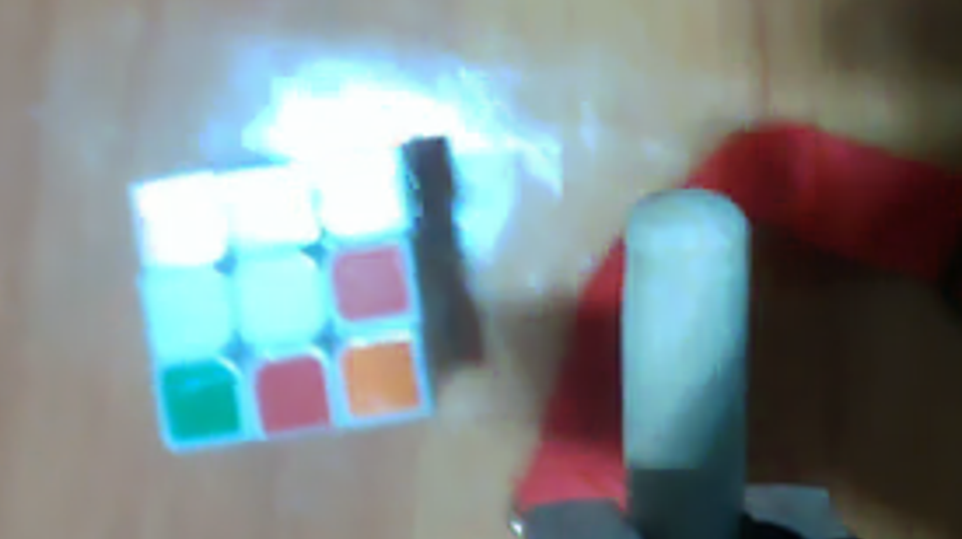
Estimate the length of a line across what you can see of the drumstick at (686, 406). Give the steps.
Physical size ≈ 1.3 cm
Endpoints: (626, 406), (748, 408)
Size in the image = √((748 - 626)² + (408 - 406)²) = 122 px
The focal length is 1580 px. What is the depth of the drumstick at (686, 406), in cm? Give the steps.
Depth = focal length × physical size / size in the image = 1580 × 1.3 / 122 = 16.8 cm
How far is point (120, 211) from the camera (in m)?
0.370
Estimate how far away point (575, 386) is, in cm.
35.9
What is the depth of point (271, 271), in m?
0.310
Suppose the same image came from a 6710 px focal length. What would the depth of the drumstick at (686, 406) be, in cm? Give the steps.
Depth = focal length × physical size / size in the image = 6710 × 1.3 / 122 = 71.5 cm
